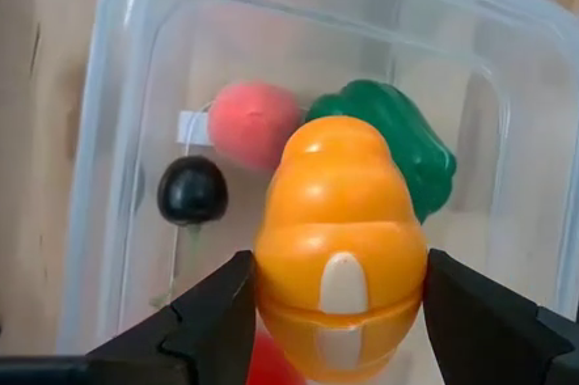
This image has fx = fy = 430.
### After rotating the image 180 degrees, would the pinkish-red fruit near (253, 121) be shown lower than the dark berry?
yes

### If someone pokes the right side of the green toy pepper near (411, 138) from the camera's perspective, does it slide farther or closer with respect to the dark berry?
closer

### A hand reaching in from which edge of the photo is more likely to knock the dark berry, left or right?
left

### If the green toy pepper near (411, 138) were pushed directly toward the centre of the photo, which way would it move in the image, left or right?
left

